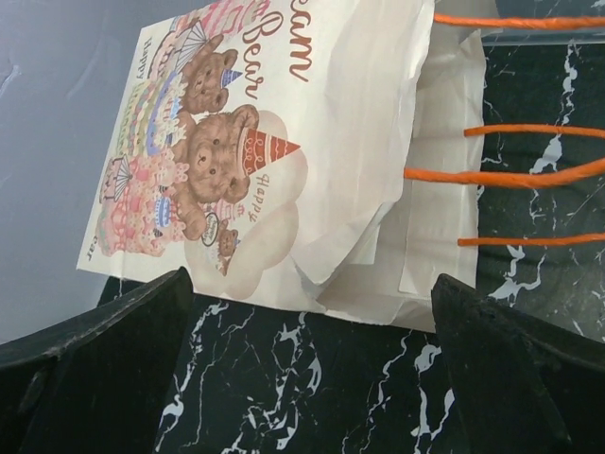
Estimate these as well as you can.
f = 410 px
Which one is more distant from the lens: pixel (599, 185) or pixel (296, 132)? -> Pixel (599, 185)
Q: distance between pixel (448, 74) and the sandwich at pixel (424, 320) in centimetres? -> Not visible
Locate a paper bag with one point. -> (300, 161)
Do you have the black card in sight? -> Nope
